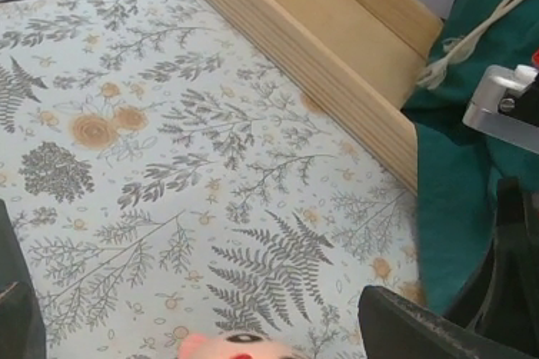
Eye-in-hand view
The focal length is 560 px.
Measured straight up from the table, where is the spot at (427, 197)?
3.1 cm
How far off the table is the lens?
37.7 cm
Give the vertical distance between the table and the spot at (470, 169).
6.1 cm
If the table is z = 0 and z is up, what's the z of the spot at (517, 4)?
17.1 cm
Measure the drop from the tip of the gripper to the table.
24.9 cm
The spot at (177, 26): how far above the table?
0.0 cm
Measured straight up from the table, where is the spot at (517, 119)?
26.3 cm
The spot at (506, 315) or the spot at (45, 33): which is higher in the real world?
the spot at (506, 315)
